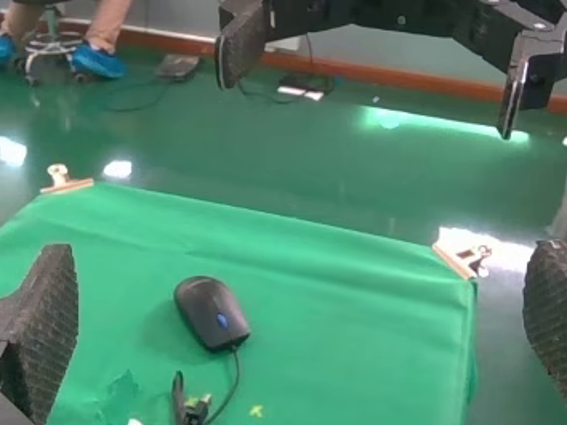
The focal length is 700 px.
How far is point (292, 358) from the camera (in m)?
0.72
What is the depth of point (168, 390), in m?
0.68
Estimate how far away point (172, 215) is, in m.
0.92
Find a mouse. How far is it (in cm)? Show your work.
Pixel: (210, 311)
Endpoints: (188, 325), (237, 300)
Apparent span = sqrt((237 - 188)^2 + (325 - 300)^2) = 55 px
Real span: about 5.9 cm
Distance from the camera = focal length * real span / apparent span = 700 * 5.9 / 55 = 75.1 cm
